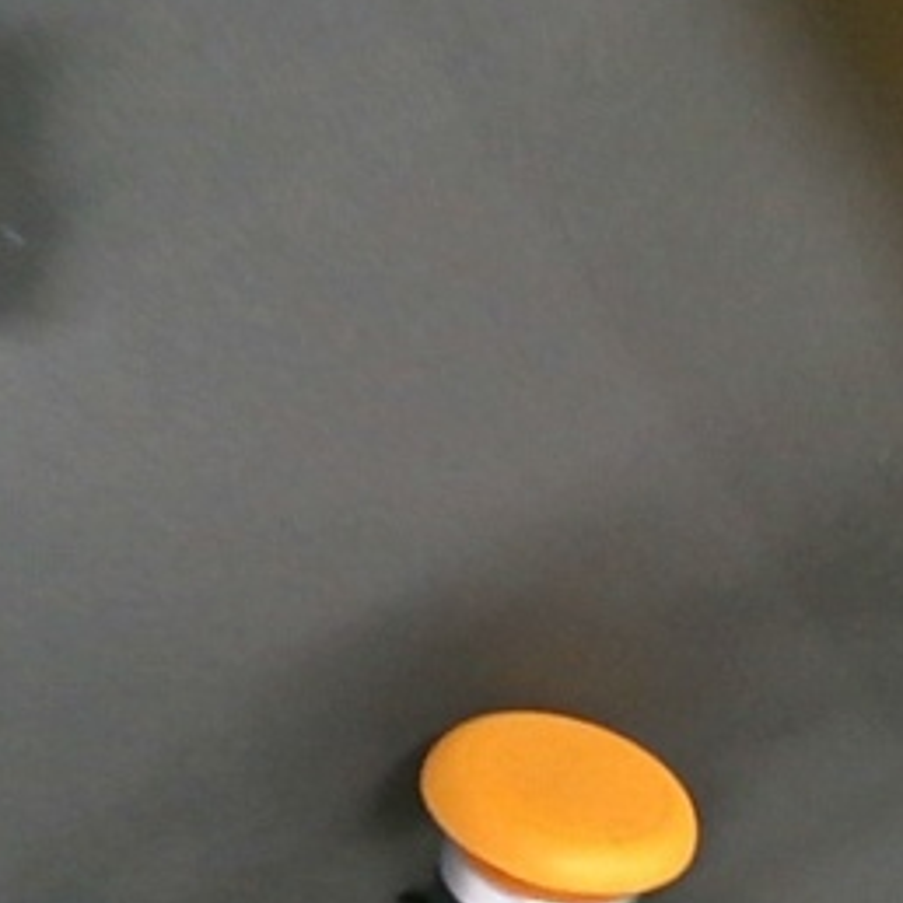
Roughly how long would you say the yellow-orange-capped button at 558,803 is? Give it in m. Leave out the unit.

0.039

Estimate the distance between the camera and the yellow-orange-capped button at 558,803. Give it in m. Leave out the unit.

0.187

